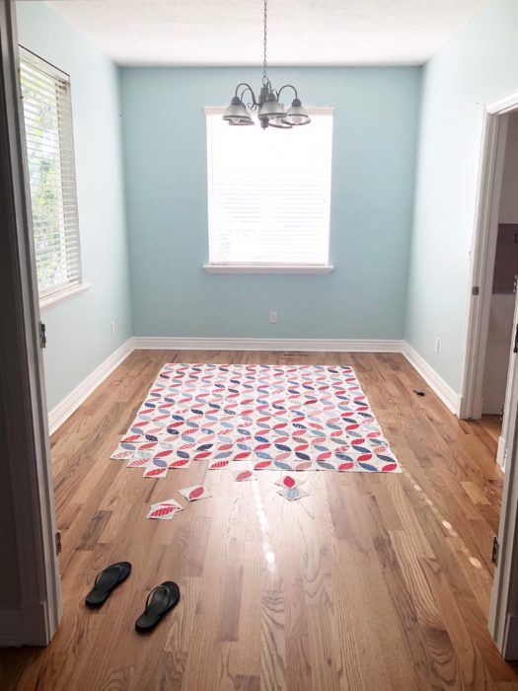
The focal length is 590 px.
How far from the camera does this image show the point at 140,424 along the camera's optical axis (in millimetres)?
3898

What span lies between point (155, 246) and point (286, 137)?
62.8 inches

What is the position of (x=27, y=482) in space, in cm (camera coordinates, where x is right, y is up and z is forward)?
(-73, -43, 185)

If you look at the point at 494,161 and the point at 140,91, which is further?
the point at 140,91

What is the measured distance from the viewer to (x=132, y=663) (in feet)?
6.18

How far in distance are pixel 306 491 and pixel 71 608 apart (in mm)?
1303

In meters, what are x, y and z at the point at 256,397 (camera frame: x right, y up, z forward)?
(-0.02, -0.39, 4.45)

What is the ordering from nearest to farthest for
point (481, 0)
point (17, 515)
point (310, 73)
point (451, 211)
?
point (17, 515) → point (481, 0) → point (451, 211) → point (310, 73)

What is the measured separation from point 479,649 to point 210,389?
2964mm

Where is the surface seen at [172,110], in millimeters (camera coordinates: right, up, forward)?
(-792, 2146, 5406)

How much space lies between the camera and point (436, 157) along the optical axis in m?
4.77

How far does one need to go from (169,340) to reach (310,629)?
4145mm

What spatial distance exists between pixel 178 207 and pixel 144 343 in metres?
1.37

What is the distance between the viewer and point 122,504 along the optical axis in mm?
2877

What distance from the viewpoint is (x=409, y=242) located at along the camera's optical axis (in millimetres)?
5609

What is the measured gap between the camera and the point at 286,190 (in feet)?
18.3

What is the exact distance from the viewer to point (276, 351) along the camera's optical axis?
5844 mm

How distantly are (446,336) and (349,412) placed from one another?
98cm

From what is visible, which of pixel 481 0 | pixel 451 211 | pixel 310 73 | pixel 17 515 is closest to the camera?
pixel 17 515

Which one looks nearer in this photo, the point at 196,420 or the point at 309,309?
the point at 196,420

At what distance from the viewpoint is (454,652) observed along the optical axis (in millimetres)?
1942

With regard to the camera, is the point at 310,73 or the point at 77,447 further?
the point at 310,73

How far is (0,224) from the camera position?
1.69 m
